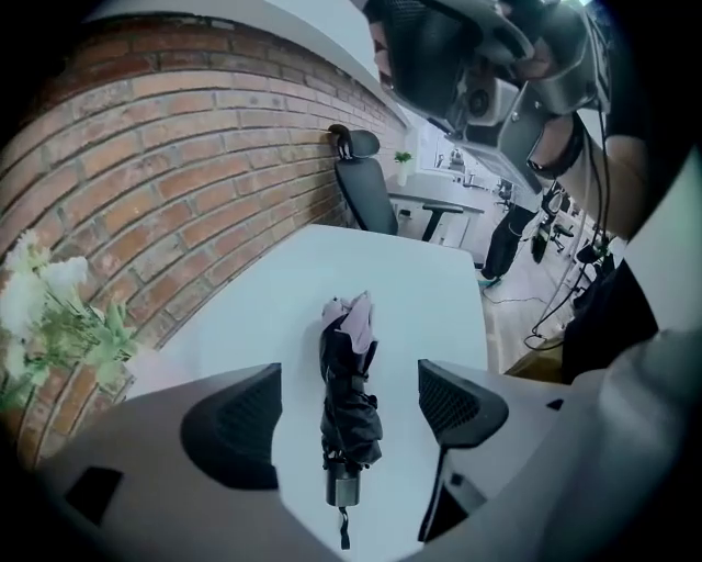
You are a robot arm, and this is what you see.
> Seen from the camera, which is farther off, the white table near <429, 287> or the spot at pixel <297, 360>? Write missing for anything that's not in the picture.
the white table near <429, 287>
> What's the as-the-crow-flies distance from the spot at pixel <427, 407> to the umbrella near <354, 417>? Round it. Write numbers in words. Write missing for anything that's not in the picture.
eleven centimetres
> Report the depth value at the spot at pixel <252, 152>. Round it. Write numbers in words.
thirty-five centimetres
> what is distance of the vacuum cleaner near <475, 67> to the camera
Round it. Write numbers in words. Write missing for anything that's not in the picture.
missing
